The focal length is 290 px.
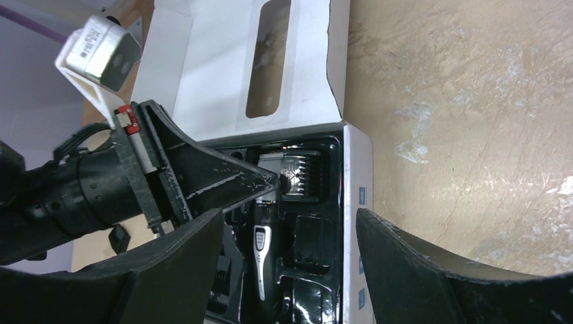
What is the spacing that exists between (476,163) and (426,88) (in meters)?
0.081

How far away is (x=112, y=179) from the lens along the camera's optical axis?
205 millimetres

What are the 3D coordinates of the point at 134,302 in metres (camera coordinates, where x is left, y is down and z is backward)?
(0.035, 0.030, -0.064)

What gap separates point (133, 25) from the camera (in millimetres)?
594

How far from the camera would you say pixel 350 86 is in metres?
0.317

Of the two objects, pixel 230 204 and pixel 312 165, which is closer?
pixel 230 204

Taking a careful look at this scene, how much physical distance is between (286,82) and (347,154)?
0.105m

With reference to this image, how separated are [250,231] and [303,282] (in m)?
0.079

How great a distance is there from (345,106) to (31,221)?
0.285 m

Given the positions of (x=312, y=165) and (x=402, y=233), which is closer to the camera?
(x=402, y=233)

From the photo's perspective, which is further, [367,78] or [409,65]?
[367,78]

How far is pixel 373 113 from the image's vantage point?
29.9 cm

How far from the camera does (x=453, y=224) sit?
24.7 centimetres

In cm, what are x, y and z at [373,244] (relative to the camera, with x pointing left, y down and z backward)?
(-3.2, 3.1, -11.6)

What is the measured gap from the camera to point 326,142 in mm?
265

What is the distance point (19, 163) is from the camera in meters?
0.182

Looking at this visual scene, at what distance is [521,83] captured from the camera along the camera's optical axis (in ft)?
0.758
